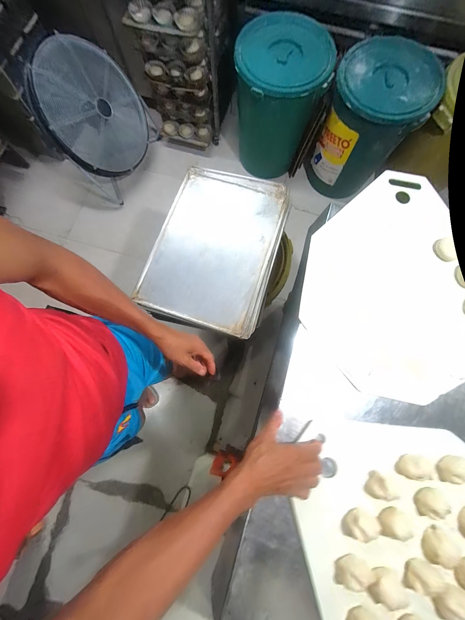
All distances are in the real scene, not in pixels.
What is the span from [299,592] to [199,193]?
0.944m

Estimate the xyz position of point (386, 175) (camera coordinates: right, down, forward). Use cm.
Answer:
(37.5, -32.9, 55.7)

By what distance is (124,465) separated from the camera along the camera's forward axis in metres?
1.188

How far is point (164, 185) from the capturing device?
1.482 meters

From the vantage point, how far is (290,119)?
1.166 metres

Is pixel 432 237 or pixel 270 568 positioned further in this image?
pixel 432 237

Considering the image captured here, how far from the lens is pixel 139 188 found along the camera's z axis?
1.478 meters

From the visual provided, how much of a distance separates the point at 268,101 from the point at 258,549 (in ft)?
5.074

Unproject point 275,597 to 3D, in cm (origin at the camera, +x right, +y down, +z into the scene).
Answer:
(7.4, 49.4, 39.2)

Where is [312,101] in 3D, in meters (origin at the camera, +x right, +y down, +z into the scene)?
(0.376, -0.976, 1.069)

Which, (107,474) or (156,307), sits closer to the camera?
(156,307)

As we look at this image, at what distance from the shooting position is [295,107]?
1.097 meters

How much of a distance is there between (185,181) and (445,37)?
1.576 meters

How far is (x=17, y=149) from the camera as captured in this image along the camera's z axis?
4.833ft

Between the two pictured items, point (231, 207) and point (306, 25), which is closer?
point (231, 207)

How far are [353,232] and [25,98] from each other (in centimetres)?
167.0

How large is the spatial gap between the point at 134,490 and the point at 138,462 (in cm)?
11.7

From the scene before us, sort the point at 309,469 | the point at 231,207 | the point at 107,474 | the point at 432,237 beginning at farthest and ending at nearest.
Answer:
the point at 107,474, the point at 231,207, the point at 432,237, the point at 309,469

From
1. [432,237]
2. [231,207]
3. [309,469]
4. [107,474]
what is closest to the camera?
[309,469]

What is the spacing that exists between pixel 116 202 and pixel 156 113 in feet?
2.013

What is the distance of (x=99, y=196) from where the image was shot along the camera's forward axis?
144.4 cm

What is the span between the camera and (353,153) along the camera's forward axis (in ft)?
3.817

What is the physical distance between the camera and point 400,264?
1.765ft
